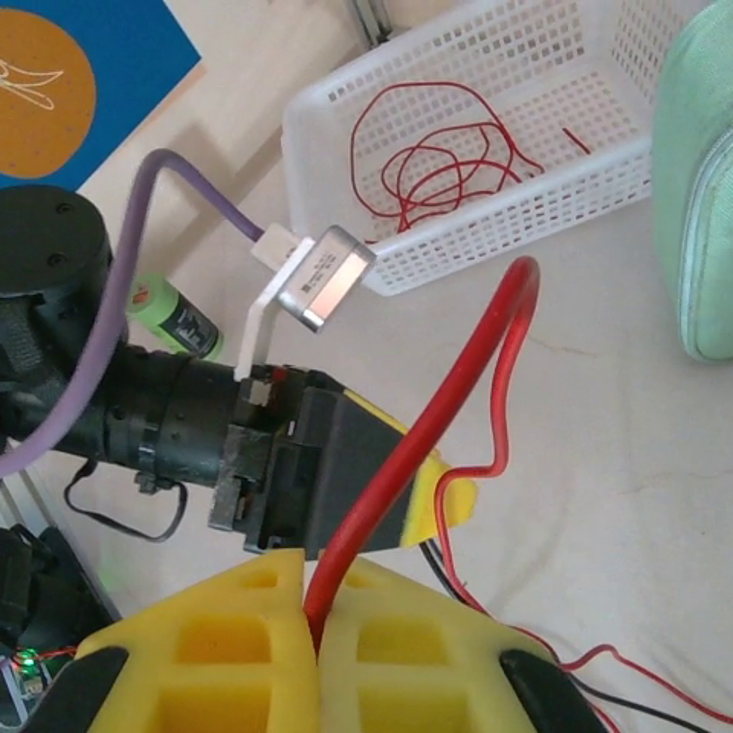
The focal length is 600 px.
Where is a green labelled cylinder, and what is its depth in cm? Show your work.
Location: (158, 304)
Endpoints: (160, 338), (188, 302)
Size in the image = sqrt((188 - 160)^2 + (338 - 302)^2) = 46 px
Actual size: about 4.5 cm
Distance = focal length * actual size / size in the image = 600 * 4.5 / 46 = 58.7 cm
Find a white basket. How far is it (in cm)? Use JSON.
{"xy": [574, 64], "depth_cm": 59.7}
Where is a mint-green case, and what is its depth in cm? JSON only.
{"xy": [724, 179], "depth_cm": 27.0}
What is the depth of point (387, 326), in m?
0.560
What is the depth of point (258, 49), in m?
0.756
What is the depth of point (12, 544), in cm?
48.2
